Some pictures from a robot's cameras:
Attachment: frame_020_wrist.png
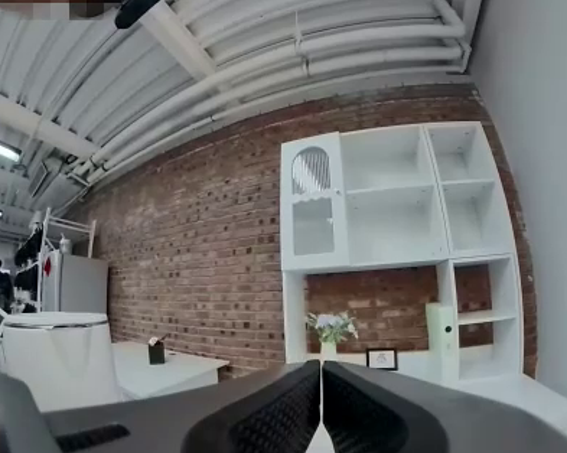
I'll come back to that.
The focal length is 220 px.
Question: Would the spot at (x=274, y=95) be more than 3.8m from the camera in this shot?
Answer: No.

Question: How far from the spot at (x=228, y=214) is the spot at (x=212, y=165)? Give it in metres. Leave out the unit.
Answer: 0.52

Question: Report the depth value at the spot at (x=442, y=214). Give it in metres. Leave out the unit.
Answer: 0.76

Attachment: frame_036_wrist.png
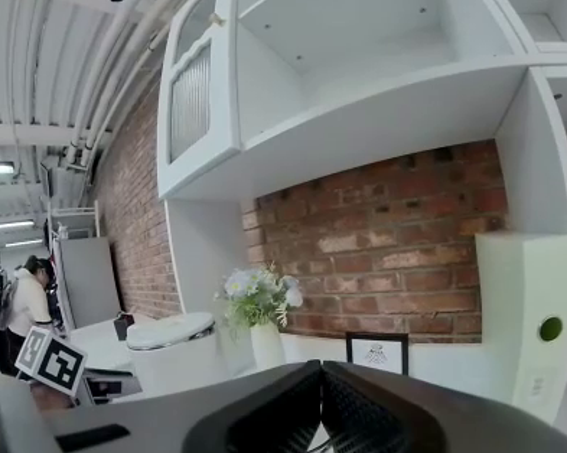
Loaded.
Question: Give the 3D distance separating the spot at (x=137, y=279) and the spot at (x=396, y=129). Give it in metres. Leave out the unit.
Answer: 2.05

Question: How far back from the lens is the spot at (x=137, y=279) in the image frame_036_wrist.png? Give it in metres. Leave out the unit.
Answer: 1.68

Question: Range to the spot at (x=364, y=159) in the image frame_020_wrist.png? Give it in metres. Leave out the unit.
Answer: 1.19

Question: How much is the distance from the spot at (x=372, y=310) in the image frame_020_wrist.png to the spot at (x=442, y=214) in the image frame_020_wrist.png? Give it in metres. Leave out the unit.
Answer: 0.61

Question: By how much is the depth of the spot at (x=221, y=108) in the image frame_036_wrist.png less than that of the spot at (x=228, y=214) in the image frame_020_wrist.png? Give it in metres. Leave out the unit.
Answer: 1.24

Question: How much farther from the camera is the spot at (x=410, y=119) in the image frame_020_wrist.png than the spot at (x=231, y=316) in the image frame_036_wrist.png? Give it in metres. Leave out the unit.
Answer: 0.85

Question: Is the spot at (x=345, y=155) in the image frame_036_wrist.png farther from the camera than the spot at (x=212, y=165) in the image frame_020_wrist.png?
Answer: No.

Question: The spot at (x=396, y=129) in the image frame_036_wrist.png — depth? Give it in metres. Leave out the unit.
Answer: 0.31

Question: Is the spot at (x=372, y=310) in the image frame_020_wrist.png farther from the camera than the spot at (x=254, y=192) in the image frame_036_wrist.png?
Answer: Yes.

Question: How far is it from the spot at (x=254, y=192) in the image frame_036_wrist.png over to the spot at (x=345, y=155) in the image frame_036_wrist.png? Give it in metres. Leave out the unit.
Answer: 0.30

